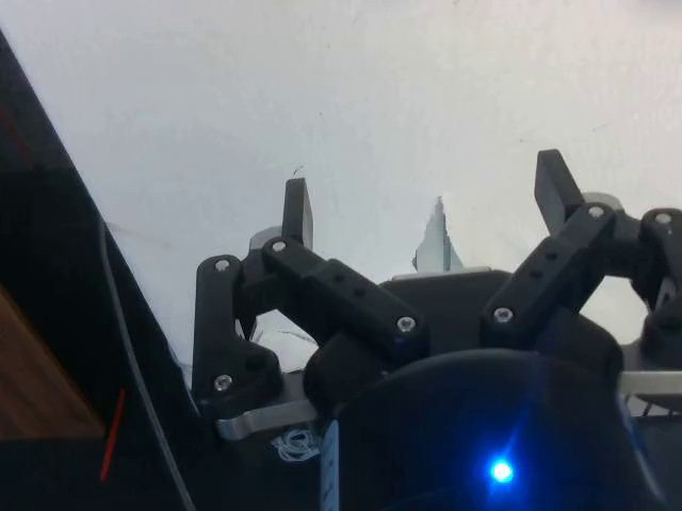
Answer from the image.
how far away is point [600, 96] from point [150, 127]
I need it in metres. 0.427 metres
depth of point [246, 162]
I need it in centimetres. 66.6 centimetres
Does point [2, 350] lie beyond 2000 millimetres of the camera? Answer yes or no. no
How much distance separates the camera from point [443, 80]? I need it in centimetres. 59.4 centimetres
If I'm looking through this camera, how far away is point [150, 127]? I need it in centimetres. 63.6 centimetres
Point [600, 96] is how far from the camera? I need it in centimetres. 60.6 centimetres
